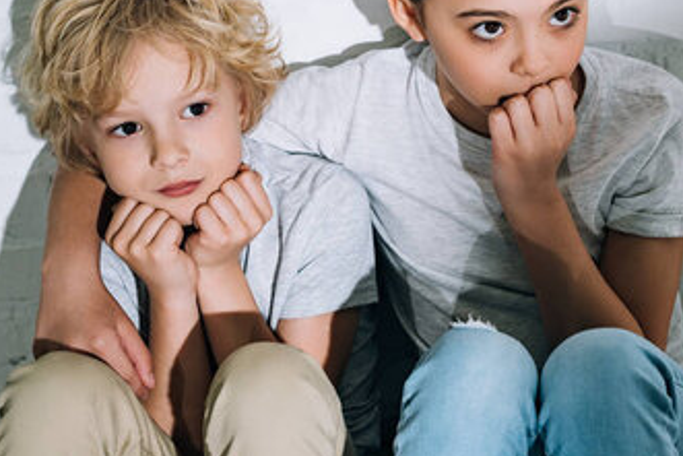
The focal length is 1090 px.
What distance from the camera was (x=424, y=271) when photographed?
1148 mm

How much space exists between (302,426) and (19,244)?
55 centimetres

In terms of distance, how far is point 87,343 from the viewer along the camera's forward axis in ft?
3.46

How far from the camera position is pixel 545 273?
1.02 metres

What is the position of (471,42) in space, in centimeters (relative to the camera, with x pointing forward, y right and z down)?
(95, 12, -16)

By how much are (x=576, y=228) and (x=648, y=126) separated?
0.13 m

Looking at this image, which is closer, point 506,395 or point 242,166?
point 506,395

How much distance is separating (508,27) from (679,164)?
233 millimetres

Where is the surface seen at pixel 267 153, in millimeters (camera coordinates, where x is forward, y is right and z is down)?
(1136, -77, -78)

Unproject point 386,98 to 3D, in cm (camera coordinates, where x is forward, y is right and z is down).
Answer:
(112, 5, -13)

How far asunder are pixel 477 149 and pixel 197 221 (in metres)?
0.29

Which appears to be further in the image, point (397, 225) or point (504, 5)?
point (397, 225)

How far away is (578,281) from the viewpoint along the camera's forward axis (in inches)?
39.4

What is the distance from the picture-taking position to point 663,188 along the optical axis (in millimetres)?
1030

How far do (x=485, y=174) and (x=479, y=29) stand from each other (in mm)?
197

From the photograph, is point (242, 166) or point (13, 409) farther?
point (242, 166)

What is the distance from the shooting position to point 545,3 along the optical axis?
92 cm

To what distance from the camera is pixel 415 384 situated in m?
0.91

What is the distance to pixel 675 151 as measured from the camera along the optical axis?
1.03m

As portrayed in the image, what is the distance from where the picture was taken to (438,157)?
1112 millimetres

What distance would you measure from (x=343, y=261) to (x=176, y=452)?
0.80 feet
